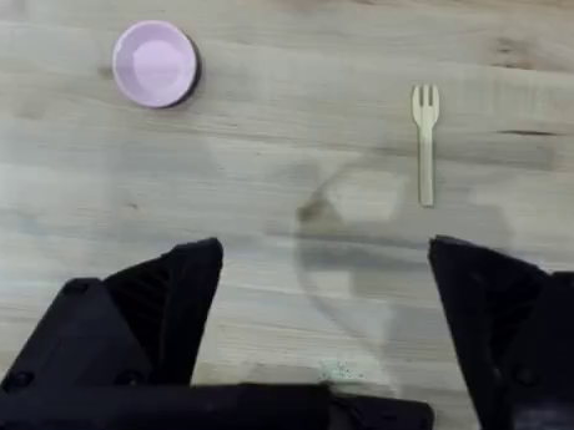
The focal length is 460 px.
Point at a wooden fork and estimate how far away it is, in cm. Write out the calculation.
Position in the image: (424, 125)
Opposite edges: (424, 84), (432, 205)
Span in pixels = sqrt((432 - 424)**2 + (205 - 84)**2) = 121 px
Actual span ~ 11.4 cm
Depth = focal length * actual span / span in pixels = 460 * 11.4 / 121 = 43.3 cm
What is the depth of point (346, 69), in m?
0.431
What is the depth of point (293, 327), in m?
0.458
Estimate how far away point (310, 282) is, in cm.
45.3
